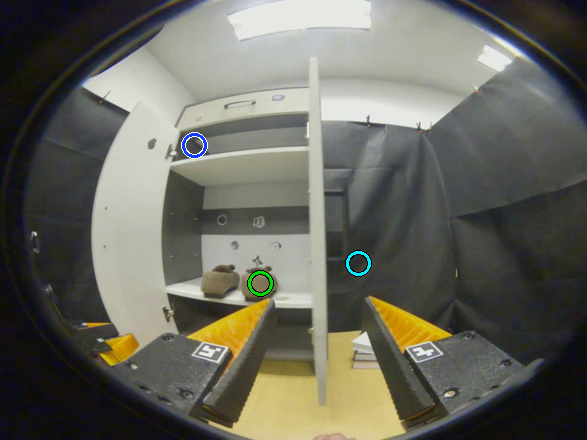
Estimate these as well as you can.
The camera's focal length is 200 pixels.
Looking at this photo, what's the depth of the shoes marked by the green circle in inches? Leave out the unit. 17.4
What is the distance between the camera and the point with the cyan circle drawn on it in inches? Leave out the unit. 37.1
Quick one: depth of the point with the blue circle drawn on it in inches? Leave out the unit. 26.8
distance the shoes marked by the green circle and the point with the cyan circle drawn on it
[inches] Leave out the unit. 25.7
